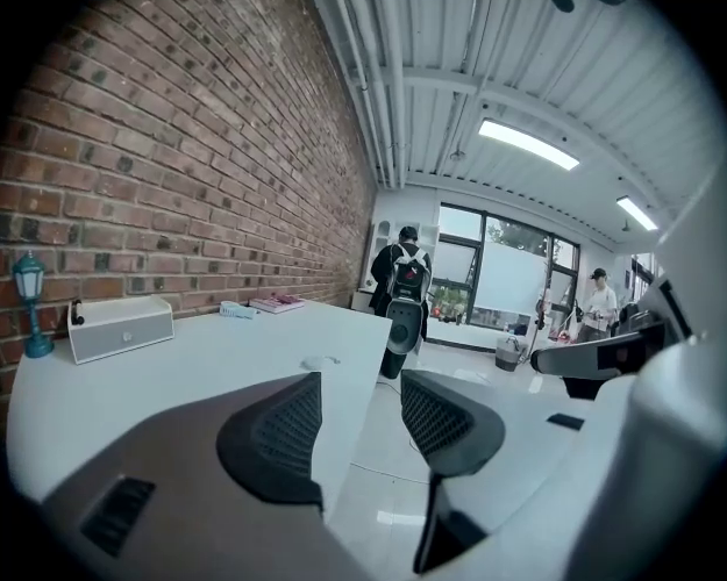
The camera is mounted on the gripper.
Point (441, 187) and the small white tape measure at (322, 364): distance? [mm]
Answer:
The distance is about 3357 mm.
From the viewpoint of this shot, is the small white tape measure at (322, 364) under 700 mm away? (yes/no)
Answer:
yes
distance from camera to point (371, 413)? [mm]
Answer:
Around 1140 mm.
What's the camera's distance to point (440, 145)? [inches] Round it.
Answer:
Approximately 76 in.
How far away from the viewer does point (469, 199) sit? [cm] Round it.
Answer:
Its depth is about 277 cm.
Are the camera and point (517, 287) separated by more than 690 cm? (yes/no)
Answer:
no
